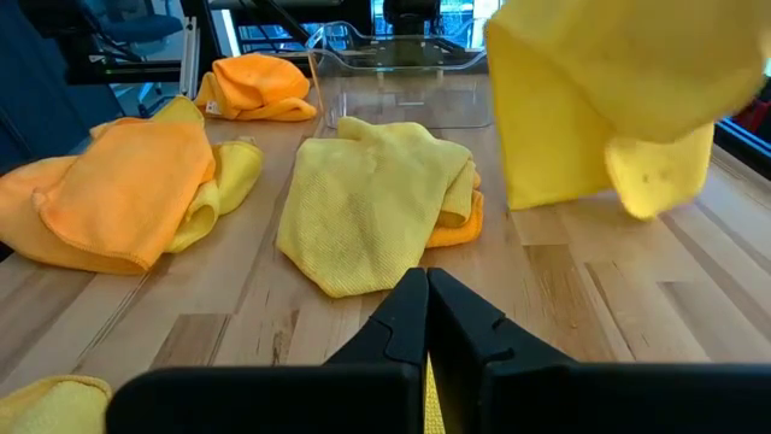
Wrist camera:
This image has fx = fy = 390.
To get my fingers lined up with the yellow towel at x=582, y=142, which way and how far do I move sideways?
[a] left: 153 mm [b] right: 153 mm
b
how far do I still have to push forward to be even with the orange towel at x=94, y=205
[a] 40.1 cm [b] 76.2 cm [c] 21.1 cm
c
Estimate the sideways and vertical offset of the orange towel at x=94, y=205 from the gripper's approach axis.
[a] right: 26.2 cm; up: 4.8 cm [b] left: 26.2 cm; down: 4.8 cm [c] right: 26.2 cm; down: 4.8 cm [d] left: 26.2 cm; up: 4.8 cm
b
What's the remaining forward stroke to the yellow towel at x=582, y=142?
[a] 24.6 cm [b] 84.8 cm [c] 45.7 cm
a
